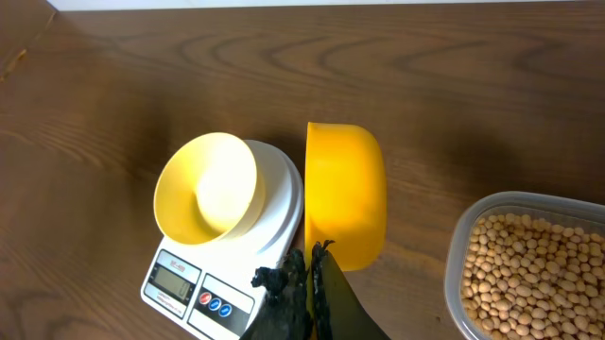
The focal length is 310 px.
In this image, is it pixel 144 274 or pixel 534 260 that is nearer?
pixel 534 260

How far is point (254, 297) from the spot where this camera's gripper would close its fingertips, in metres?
0.236

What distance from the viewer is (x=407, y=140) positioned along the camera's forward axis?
346 millimetres

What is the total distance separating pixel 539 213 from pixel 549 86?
176mm

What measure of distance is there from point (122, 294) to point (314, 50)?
0.417 metres

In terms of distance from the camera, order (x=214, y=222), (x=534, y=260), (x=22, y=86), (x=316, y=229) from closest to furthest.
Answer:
1. (x=316, y=229)
2. (x=534, y=260)
3. (x=214, y=222)
4. (x=22, y=86)

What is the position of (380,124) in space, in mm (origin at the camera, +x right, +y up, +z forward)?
(96, 53, 366)

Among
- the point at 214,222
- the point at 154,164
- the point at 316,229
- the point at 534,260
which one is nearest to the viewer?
the point at 316,229

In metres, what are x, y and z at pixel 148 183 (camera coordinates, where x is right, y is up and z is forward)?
(-0.219, -0.022, 0.444)

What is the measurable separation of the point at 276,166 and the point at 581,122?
0.308 metres

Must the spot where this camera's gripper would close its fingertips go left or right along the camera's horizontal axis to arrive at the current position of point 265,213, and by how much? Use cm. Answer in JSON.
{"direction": "left", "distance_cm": 3.6}

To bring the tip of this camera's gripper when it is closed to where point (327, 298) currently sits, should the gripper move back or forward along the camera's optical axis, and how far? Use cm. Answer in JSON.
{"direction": "back", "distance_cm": 2.7}

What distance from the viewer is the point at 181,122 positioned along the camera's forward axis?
477mm

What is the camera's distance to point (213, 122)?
45.4cm

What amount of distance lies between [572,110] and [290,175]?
11.48 inches

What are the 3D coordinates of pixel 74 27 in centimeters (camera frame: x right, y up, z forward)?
(-54.8, 34.2, 73.8)

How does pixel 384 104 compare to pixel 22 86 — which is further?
pixel 22 86

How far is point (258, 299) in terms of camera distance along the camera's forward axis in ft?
0.997

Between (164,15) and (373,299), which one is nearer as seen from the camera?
(373,299)

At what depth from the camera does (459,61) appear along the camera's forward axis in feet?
1.202

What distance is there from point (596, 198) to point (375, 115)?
0.219m

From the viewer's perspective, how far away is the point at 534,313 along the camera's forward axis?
20.4cm

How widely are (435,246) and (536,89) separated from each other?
20.4 cm

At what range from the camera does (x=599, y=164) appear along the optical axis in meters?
0.278

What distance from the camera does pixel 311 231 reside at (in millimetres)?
109

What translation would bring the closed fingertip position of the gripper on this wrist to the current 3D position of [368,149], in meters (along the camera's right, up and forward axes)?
(0.027, 0.042, 0.024)

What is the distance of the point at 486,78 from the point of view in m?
0.347
